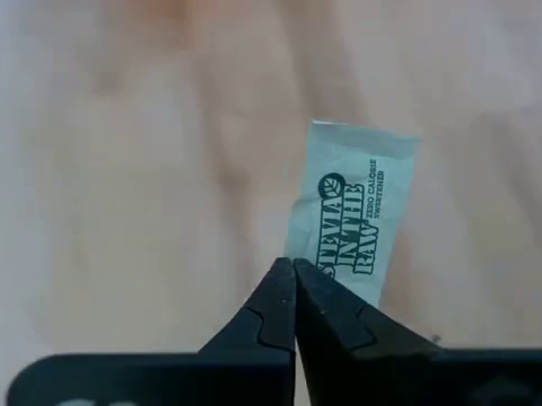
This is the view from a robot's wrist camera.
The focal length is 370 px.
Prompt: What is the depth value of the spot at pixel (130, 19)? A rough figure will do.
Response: About 21 centimeters

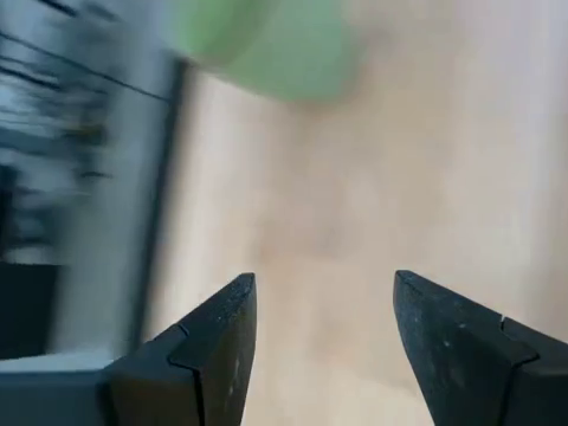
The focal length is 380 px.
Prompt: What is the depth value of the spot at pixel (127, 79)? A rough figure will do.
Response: About 226 centimeters

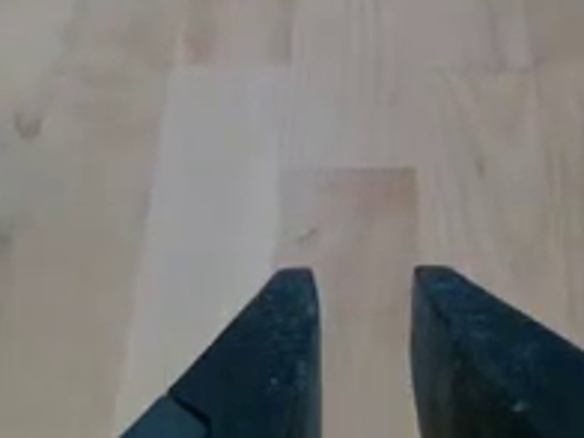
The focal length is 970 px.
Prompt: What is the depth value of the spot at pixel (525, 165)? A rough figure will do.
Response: About 34 centimeters

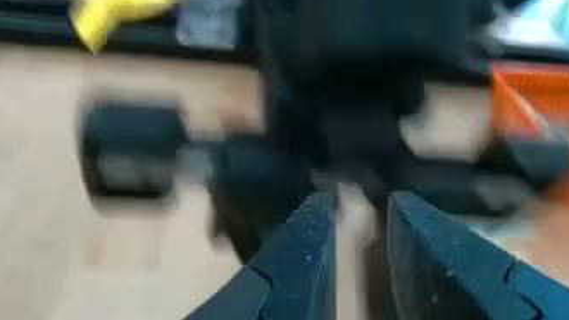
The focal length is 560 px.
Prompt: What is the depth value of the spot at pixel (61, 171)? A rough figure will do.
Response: About 38 centimeters

